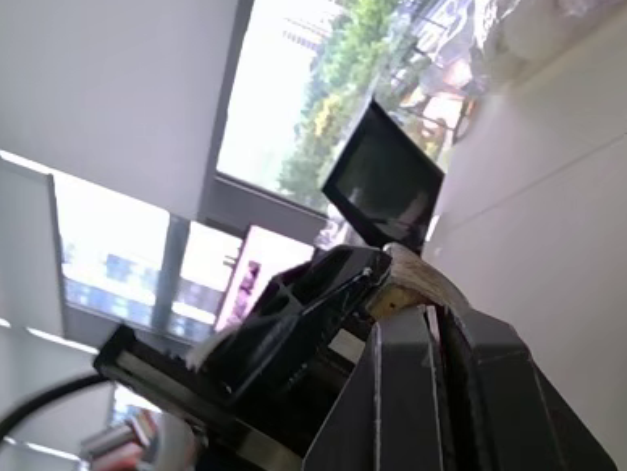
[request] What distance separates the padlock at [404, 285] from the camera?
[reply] 14.2 centimetres
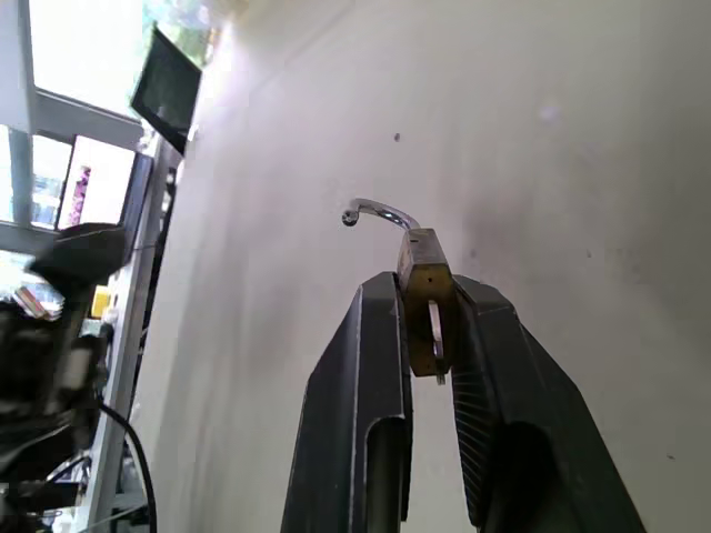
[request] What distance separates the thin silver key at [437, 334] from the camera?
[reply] 8.2 centimetres
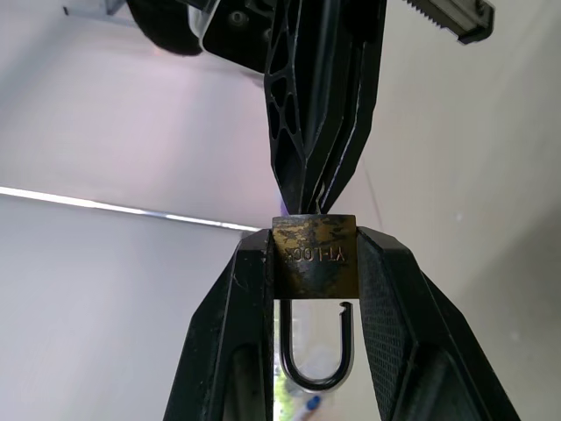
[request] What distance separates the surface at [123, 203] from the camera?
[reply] 104.9 centimetres
